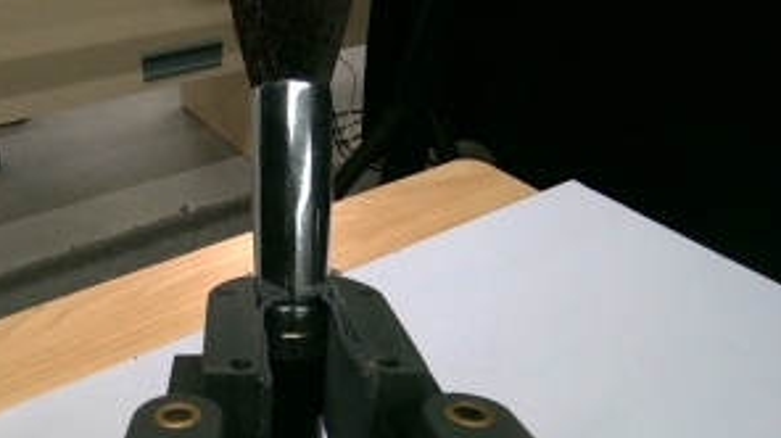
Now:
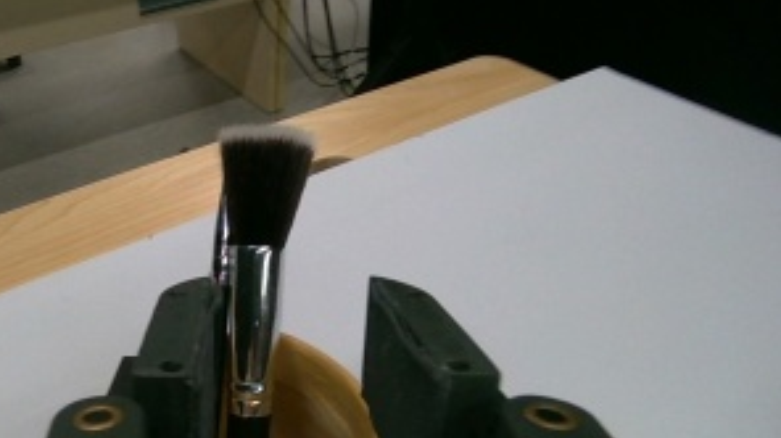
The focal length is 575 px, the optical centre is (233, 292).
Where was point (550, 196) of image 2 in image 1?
[518, 320]
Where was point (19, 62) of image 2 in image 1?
[27, 120]
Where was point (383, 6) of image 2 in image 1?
[378, 78]
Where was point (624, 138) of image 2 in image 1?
[591, 258]
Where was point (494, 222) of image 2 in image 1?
[464, 348]
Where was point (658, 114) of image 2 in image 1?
[624, 232]
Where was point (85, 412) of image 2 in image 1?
on the gripper
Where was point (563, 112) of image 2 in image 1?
[535, 227]
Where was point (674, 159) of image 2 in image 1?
[637, 282]
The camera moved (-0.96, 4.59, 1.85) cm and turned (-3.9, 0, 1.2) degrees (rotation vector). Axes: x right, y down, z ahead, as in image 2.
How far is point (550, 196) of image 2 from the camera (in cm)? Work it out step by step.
In image 1: (518, 320)
Lens distortion: small
Without the rotation = (518, 320) rotated by (3.9, 0, -1.2) degrees = (518, 275)
Parallax in y = 275 − 196 = 79 px
Pixels from centre = 275 − 292 = -17 px
Depth = (focal length × move down − pixels from centre × move ahead) ÷ parallax = (575 × 4.59 − (-17) × 1.85) ÷ 79 = (2639.25 − (-31.45)) ÷ 79 = 2670.7 ÷ 79 = 33.8 cm
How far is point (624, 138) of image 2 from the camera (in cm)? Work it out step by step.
In image 1: (591, 258)
Lens distortion: small
Without the rotation = (591, 258) rotated by (3.9, 0, -1.2) degrees = (592, 211)
Parallax in y = 211 − 138 = 73 px
Pixels from centre = 211 − 292 = -81 px
Depth = (focal length × move down − pixels from centre × move ahead) ÷ parallax = (575 × 4.59 − (-81) × 1.85) ÷ 73 = (2639.25 − (-149.85)) ÷ 73 = 2789.1 ÷ 73 = 38.2 cm
